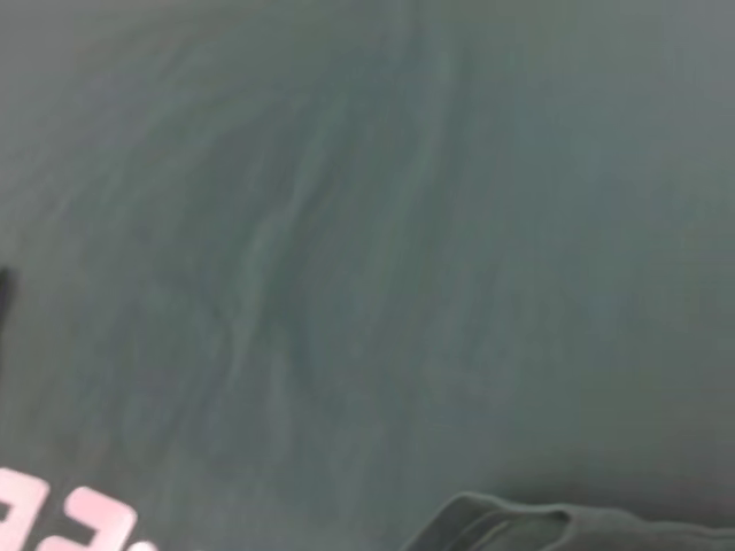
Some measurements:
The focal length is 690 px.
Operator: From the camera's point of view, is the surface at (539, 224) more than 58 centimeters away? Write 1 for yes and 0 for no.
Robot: 0
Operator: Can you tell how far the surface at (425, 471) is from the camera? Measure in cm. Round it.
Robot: 26
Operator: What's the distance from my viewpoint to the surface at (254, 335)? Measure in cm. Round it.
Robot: 30
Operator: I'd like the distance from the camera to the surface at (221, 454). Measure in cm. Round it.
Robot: 28
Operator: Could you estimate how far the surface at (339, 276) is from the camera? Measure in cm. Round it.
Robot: 31
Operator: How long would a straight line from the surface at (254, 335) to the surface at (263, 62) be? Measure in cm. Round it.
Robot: 17
